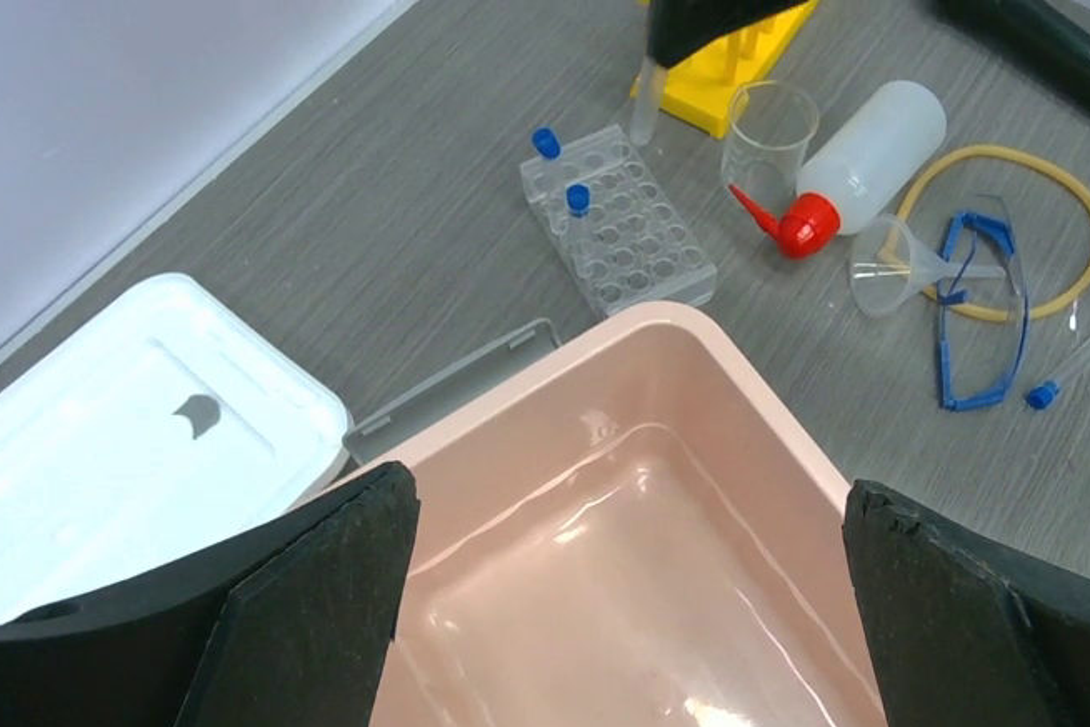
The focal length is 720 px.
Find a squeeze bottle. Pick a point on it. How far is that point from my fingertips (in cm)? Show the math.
Where the fingertips would meet: at (627, 490), depth ~ 14.9 cm
Squeeze bottle: at (880, 145), depth ~ 46.8 cm
Ahead = object depth - fingertip depth = 46.8 - 14.9 = 31.9 cm
Right of the fingertips ~ 15.8 cm
Down from the fingertips ~ -18.5 cm
Total distance = sqrt(ahead**2 + right**2 + down**2) = sqrt(31.9**2 + 15.8**2 + (-18.5)**2) = 40.1 cm
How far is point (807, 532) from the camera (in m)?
0.320
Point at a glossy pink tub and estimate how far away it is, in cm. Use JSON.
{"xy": [630, 657], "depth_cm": 39.3}
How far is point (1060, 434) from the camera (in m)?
0.450
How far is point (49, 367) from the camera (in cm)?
43.6
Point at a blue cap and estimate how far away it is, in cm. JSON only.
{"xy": [547, 145], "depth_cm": 41.8}
